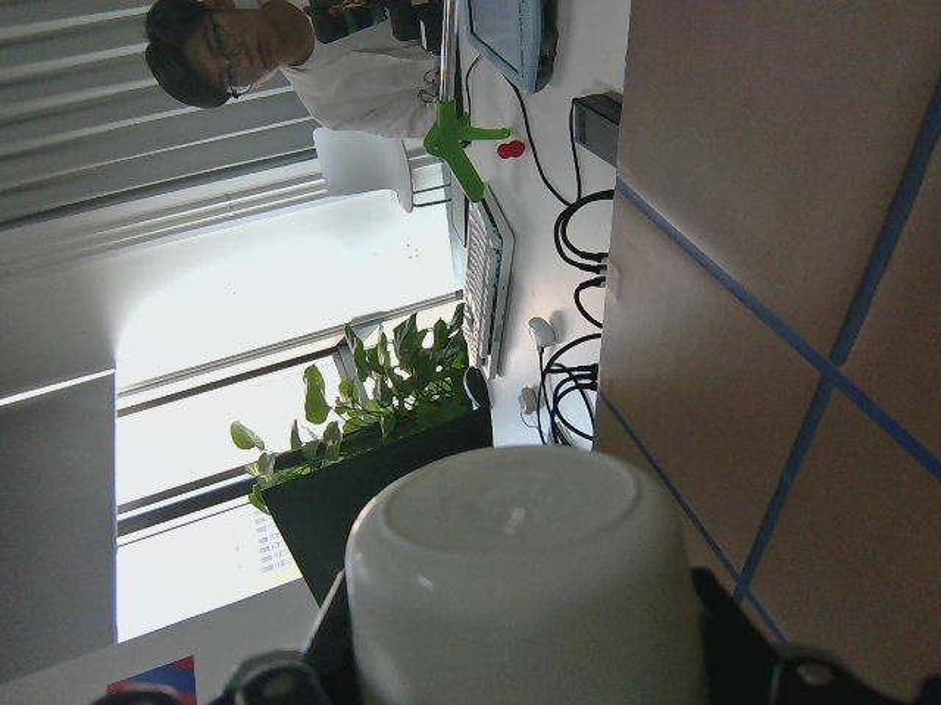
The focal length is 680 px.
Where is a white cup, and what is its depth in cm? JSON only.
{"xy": [518, 576], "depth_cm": 9.7}
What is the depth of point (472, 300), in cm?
128.6
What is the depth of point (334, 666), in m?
0.11
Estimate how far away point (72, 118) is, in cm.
292.1
